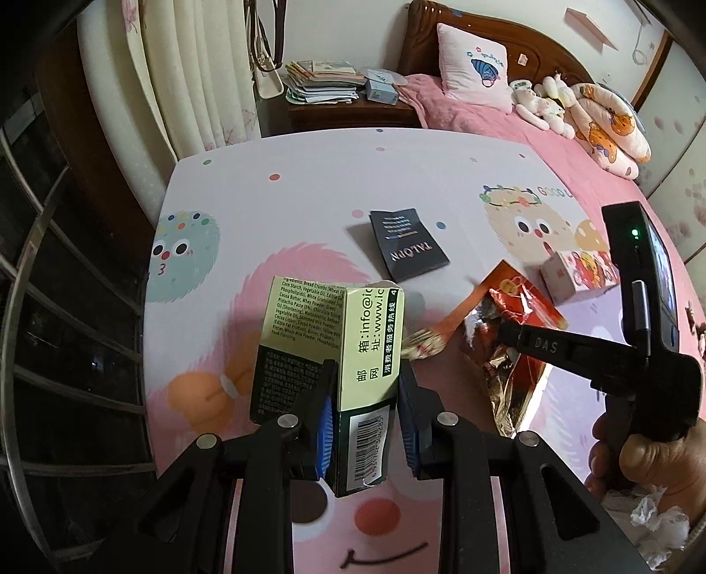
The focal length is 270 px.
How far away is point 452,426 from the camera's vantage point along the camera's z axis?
0.073 meters

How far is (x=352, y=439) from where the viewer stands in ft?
0.318

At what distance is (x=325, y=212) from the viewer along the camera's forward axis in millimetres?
321

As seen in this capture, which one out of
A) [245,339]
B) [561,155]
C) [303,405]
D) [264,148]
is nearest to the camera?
[303,405]

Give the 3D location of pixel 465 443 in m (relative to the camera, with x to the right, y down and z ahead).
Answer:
(0.029, 0.040, 0.065)

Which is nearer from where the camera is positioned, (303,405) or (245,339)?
(303,405)

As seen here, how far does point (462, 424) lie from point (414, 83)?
1.447m

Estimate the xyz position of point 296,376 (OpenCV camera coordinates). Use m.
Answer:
(-0.032, 0.037, 0.127)

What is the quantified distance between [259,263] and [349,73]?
1.098 m

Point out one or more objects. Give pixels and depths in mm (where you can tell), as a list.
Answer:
- metal rail [27, 259]
- cartoon-print table [308, 189]: 337 mm
- black TALON box [407, 245]: 300 mm

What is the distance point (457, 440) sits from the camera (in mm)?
66

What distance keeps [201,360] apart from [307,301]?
172 mm

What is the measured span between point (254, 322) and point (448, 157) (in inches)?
15.30

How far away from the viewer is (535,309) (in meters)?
0.211

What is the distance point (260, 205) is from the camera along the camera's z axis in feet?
1.044

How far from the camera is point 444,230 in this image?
324 mm

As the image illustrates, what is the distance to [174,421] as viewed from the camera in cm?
19.8

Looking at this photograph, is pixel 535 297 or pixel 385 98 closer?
pixel 535 297
